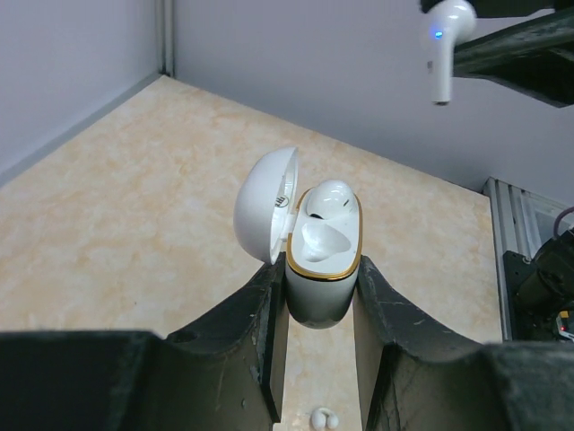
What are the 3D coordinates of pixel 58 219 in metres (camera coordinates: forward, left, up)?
(0.521, 0.292, -0.005)

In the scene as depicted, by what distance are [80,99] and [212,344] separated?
71.7 cm

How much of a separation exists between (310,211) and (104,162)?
0.564 metres

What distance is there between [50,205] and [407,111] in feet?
2.047

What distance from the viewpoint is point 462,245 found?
2.066 feet

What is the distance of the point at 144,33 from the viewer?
0.767m

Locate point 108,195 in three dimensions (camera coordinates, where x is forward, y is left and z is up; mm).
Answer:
(564, 249, 28)

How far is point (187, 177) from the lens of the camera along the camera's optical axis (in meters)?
0.619

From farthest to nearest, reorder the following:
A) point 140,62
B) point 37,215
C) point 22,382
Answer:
1. point 140,62
2. point 37,215
3. point 22,382

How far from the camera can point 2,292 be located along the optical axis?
0.442 meters

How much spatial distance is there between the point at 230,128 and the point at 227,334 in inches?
27.02

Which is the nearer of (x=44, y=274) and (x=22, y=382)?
(x=22, y=382)

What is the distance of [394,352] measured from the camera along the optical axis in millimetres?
61

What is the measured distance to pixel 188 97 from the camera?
77.5 cm

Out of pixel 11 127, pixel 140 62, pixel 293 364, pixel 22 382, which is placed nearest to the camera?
pixel 22 382

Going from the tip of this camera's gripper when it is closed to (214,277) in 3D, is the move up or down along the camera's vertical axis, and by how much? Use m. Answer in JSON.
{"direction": "down", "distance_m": 0.060}

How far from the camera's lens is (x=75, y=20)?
60.1cm

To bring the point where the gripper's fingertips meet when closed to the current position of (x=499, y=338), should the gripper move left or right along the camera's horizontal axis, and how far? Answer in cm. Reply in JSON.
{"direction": "right", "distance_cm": 28.3}

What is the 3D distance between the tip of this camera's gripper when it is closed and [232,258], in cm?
39.0

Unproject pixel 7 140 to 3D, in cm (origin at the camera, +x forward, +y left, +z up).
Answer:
(56.7, 38.7, 10.4)

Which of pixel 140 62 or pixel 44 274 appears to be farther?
pixel 140 62

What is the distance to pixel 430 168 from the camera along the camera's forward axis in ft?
2.688

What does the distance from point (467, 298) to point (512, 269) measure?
0.368 feet

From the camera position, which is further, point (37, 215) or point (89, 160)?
point (89, 160)

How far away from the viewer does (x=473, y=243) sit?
0.638m

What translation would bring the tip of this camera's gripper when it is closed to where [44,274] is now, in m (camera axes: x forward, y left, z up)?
(0.316, 0.289, -0.048)

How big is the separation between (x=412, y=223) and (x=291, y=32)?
1.380 feet
